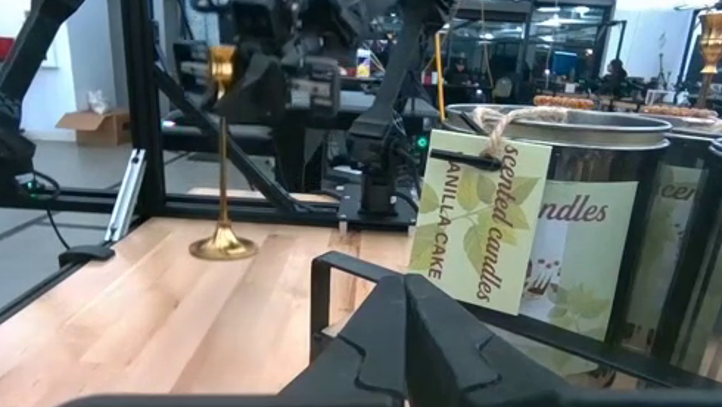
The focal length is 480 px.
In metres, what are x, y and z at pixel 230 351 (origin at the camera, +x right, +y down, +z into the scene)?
(-0.118, 0.134, 0.427)

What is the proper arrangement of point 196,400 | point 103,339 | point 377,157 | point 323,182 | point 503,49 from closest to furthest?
point 196,400
point 103,339
point 377,157
point 323,182
point 503,49

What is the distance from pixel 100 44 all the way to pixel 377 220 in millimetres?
5368

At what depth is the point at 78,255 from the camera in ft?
1.95

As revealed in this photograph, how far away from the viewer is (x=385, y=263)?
635 mm

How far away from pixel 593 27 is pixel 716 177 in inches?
213.96

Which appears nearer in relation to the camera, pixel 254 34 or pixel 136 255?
pixel 254 34

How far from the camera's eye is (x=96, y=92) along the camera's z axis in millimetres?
5057

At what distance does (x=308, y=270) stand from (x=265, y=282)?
0.06 meters

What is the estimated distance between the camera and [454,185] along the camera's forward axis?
0.14 metres

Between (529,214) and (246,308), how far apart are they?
16.30 inches

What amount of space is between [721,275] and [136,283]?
55.2 centimetres

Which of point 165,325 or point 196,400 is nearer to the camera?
point 196,400

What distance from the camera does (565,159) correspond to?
0.14 metres

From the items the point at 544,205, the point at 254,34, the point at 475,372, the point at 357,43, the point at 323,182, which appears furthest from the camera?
the point at 323,182

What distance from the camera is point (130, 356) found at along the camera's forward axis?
412 millimetres

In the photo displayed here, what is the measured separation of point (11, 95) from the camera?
72.3 centimetres

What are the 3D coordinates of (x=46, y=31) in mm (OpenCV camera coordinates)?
(-485, -265, 732)

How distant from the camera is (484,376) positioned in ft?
0.20

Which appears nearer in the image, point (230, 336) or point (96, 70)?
point (230, 336)

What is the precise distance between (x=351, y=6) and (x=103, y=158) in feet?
13.20

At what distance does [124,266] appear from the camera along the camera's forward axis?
58.4 cm

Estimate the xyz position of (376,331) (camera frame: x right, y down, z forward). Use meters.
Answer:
(0.002, 0.020, 0.075)
